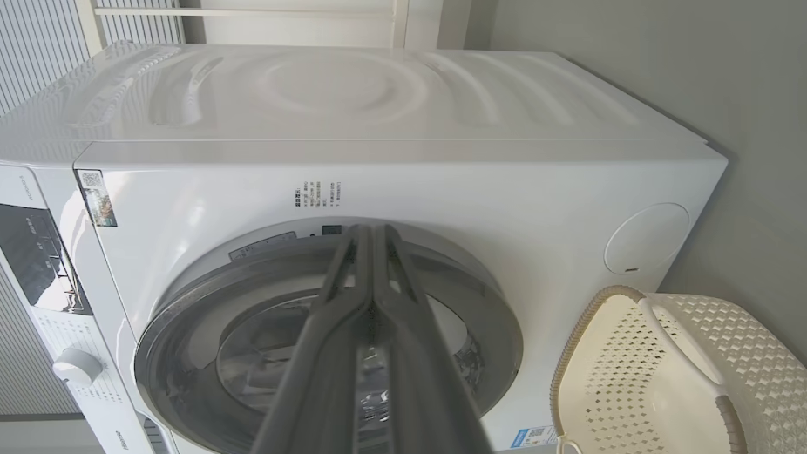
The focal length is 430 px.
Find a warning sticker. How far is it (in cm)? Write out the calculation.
Pixel: (320, 192)
Opposite edges: (294, 193), (342, 193)
Size in the image = 342 − 294 = 48 px
True size ≈ 5.0 cm
Depth = focal length × true size / size in the image = 430 × 5.0 / 48 = 44.8 cm
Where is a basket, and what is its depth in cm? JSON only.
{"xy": [688, 401], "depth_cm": 56.9}
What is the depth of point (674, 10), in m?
0.570
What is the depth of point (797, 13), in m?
0.410
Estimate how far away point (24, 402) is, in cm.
218.1
